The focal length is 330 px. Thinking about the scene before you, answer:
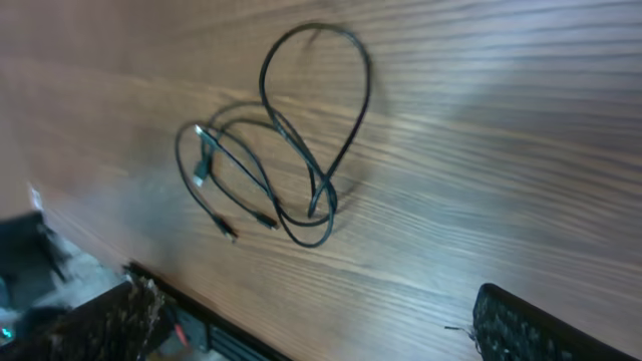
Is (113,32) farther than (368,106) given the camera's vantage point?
Yes

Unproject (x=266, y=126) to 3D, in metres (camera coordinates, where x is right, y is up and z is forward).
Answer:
(-0.059, 0.060, 0.372)

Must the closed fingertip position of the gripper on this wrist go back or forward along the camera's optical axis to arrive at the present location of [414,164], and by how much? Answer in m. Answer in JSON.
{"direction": "forward", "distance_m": 0.198}

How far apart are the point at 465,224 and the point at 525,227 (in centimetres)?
4.4

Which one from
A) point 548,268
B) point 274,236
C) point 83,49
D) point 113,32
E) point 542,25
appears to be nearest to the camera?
point 542,25

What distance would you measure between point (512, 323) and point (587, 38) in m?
0.222

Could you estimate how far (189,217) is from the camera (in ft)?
1.660

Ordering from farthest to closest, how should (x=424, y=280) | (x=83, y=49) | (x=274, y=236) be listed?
(x=83, y=49), (x=274, y=236), (x=424, y=280)

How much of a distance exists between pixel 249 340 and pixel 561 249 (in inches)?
17.03

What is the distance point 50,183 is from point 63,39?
39.9 centimetres

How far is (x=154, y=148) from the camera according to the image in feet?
1.645

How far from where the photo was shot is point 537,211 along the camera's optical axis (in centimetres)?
25.2

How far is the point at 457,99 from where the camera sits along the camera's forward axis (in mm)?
259

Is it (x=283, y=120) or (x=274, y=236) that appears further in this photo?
(x=274, y=236)

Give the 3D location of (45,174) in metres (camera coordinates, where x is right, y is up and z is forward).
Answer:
(-0.664, 0.010, 0.784)

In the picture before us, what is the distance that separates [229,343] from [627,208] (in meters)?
0.517

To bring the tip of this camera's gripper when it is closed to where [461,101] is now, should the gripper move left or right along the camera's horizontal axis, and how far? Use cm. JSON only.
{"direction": "right", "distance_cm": 11.5}

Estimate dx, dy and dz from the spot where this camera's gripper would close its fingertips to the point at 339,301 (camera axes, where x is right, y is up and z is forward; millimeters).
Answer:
(26, -111, 294)

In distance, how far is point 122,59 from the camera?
48.2 centimetres

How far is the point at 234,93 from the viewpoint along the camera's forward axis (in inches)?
15.10

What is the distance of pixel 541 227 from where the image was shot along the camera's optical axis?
0.254 m

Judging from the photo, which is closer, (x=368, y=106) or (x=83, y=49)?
(x=368, y=106)

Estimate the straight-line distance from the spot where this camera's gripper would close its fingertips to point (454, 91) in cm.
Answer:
22.3

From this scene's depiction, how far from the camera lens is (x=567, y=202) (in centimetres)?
24.0

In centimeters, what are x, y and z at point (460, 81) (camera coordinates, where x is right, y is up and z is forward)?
(11.2, 7.7, 25.5)

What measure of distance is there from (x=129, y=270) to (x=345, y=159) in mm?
579

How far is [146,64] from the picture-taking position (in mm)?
455
